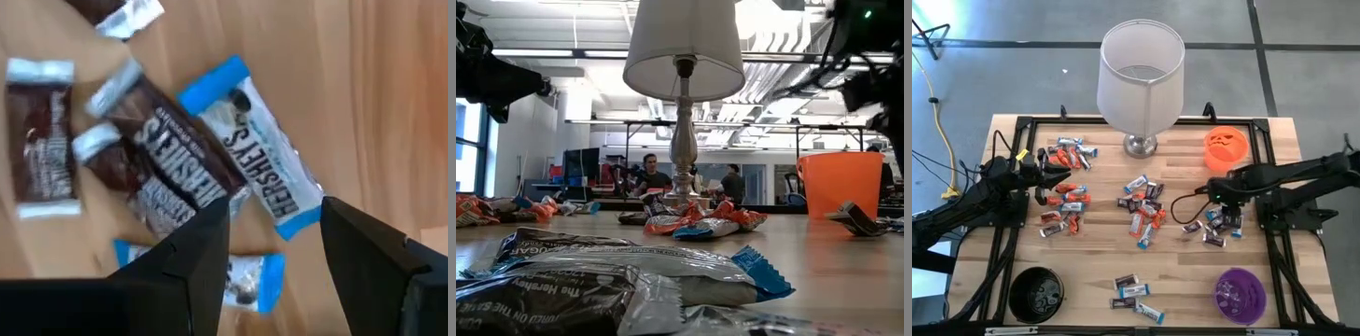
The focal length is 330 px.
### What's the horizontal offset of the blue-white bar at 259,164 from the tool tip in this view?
left: 0.2 in

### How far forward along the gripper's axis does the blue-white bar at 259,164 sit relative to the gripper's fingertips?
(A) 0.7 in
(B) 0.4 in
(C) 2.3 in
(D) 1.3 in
C

